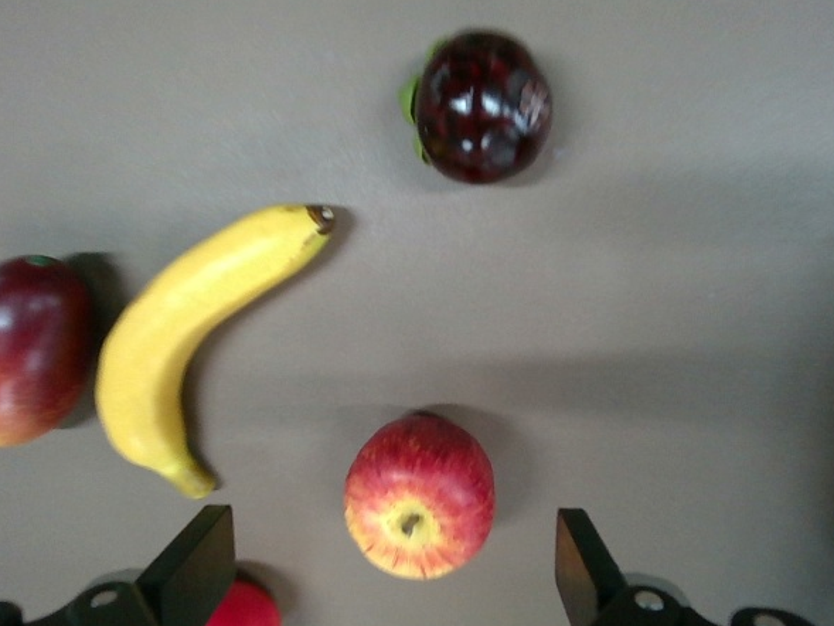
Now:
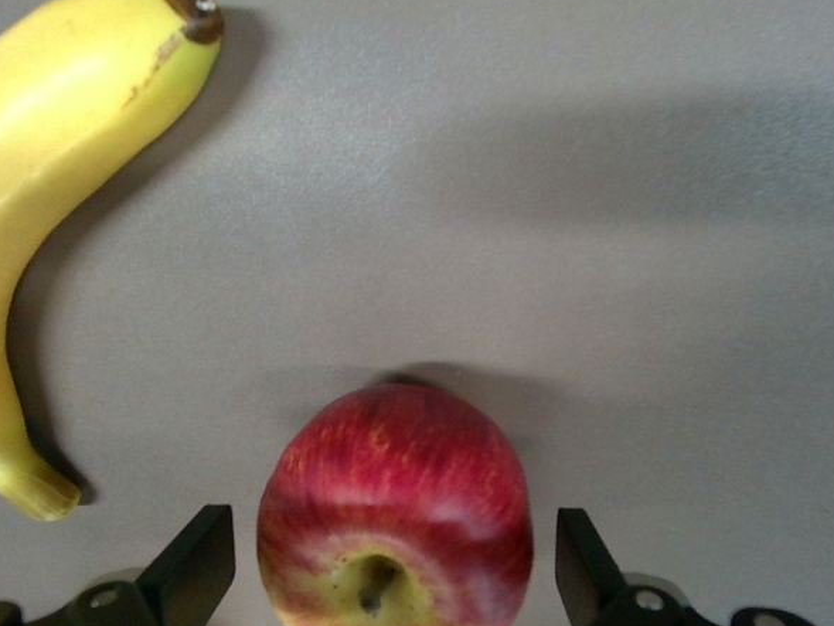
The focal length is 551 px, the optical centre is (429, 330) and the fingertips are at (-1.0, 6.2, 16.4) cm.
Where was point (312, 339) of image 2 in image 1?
[369, 388]
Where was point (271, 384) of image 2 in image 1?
[342, 415]
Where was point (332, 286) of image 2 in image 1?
[383, 359]
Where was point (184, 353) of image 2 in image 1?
[289, 395]
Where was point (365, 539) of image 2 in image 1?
[406, 495]
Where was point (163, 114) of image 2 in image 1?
[298, 268]
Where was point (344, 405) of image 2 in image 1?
[394, 426]
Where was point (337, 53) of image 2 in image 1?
[393, 233]
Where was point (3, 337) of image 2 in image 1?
[181, 387]
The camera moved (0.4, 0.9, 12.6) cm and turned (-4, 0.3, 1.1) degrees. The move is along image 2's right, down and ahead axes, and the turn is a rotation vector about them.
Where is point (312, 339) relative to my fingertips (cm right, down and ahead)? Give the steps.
Same point in image 1: (369, 388)
Lens distortion: small
With the camera's turn undone = (369, 388) rotated by (4, -0.3, -1.1) degrees = (367, 351)
Parallax in x = 367 - 312 = 55 px
Pixels from centre = 367 - 429 = -62 px
Depth = (focal length * move right - pixels from centre * move ahead) / parallax = (551 * 0.4 - (-62) * 12.6) / 55 = (220.4 - (-781.2)) / 55 = 1001.6 / 55 = 18.2 cm
Right of the camera = (x - centre x) * depth / focal length = (312 - 429) * 18.2 / 551 = -3.9 cm
Down from the camera = (y - centre y) * depth / focal length = (339 - 330) * 18.2 / 551 = 0.3 cm
From the fingertips = (right, down, depth) - fingertips = (-3.9, 0.3, 18.2) - (-1.0, 6.2, 16.4) = (-2.9, -5.9, 1.8) cm
Between the fingers? no
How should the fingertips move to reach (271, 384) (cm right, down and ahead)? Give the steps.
Same point in image 1: (342, 415)
Lens distortion: small
With the camera's turn undone = (342, 415) rotated by (4, -0.3, -1.1) degrees = (341, 378)
Parallax in x = 341 - 271 = 70 px
Pixels from centre = 341 - 429 = -88 px
Depth = (focal length * move right - pixels from centre * move ahead) / parallax = (551 * 0.4 - (-88) * 12.6) / 70 = (220.4 - (-1108.8)) / 70 = 1329.2 / 70 = 19.0 cm
Right of the camera = (x - centre x) * depth / focal length = (271 - 429) * 19.0 / 551 = -5.4 cm
Down from the camera = (y - centre y) * depth / focal length = (384 - 330) * 19.0 / 551 = 1.9 cm
From the fingertips = (right, down, depth) - fingertips = (-5.4, 1.9, 19.0) - (-1.0, 6.2, 16.4) = (-4.4, -4.3, 2.6) cm
Between the fingers? no
